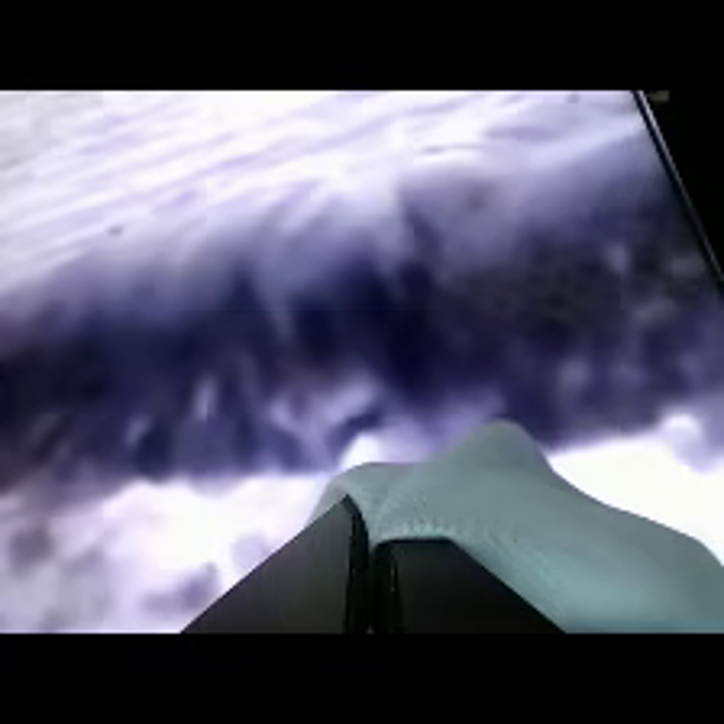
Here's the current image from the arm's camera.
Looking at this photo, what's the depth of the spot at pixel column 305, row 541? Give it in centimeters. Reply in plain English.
The estimated depth of the spot at pixel column 305, row 541 from the camera is 13.4 cm.
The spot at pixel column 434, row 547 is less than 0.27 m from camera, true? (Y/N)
Y
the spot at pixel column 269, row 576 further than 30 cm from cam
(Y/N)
N
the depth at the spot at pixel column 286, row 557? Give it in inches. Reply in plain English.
The spot at pixel column 286, row 557 has a depth from the camera of 4.9 in.
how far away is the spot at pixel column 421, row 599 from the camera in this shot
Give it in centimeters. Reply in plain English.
In this image, the depth of the spot at pixel column 421, row 599 is roughly 11.3 cm.
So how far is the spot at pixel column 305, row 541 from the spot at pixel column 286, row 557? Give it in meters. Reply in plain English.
The real-world distance between the spot at pixel column 305, row 541 and the spot at pixel column 286, row 557 is approximately 0.009 m.
